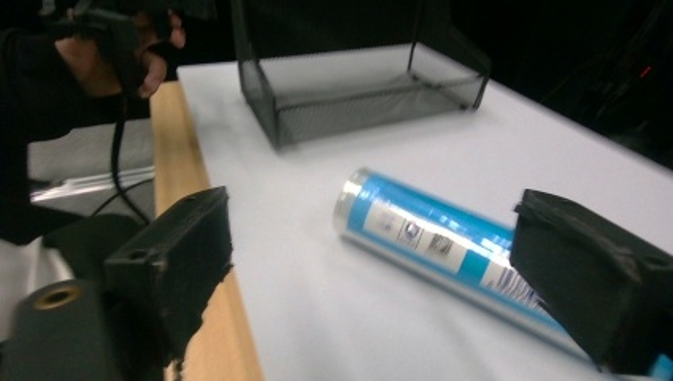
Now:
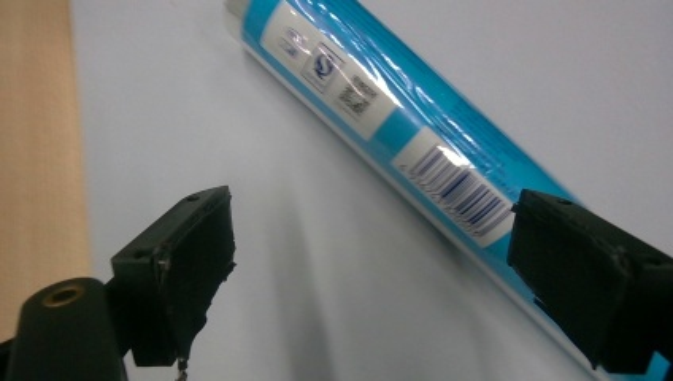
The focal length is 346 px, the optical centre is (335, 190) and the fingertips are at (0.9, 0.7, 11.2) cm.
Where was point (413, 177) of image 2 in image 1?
[500, 291]
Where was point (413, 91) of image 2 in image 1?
[477, 233]
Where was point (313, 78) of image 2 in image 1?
[406, 240]
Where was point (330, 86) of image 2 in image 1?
[420, 241]
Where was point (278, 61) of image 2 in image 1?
[377, 236]
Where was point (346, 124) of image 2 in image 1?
[437, 265]
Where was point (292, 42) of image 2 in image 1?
[387, 221]
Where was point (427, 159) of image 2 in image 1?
[505, 274]
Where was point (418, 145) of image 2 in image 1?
[494, 268]
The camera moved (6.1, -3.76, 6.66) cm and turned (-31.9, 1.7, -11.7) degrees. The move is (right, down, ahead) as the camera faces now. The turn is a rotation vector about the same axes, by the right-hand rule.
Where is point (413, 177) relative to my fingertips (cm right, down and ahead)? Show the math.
Same point in image 1: (500, 291)
Lens distortion: small
With the camera's turn undone = (500, 291) rotated by (31.9, -1.7, 11.7) degrees = (480, 124)
Parallax in x = 480 − 413 = 67 px
Pixels from centre = 480 − 335 = 145 px
Depth = (focal length × move right − pixels from centre × move ahead) ÷ parallax = (346 × 6.1 − 145 × 6.66) ÷ 67 = (2110.6 − 965.7) ÷ 67 = 1144.9 ÷ 67 = 17.1 cm
Right of the camera = (x − centre x) × depth ÷ focal length = (413 − 335) × 17.1 ÷ 346 = 3.9 cm
Down from the camera = (y − centre y) × depth ÷ focal length = (177 − 190) × 17.1 ÷ 346 = -0.6 cm
From the fingertips = (right, down, depth) − fingertips = (3.9, -0.6, 17.1) − (0.9, 0.7, 11.2) = (3.0, -1.3, 5.9) cm
Between the fingers? no
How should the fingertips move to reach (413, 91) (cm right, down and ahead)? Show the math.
Same point in image 1: (477, 233)
Lens distortion: small
With the camera's turn undone = (477, 233) rotated by (31.9, -1.7, 11.7) degrees = (483, 63)
Parallax in x = 483 − 413 = 70 px
Pixels from centre = 483 − 335 = 148 px
Depth = (focal length × move right − pixels from centre × move ahead) ÷ parallax = (346 × 6.1 − 148 × 6.66) ÷ 70 = (2110.6 − 985.68) ÷ 70 = 1124.92 ÷ 70 = 16.1 cm
Right of the camera = (x − centre x) × depth ÷ focal length = (413 − 335) × 16.1 ÷ 346 = 3.6 cm
Down from the camera = (y − centre y) × depth ÷ focal length = (91 − 190) × 16.1 ÷ 346 = -4.6 cm
From the fingertips = (right, down, depth) − fingertips = (3.6, -4.6, 16.1) − (0.9, 0.7, 11.2) = (2.7, -5.3, 4.9) cm
Between the fingers? no
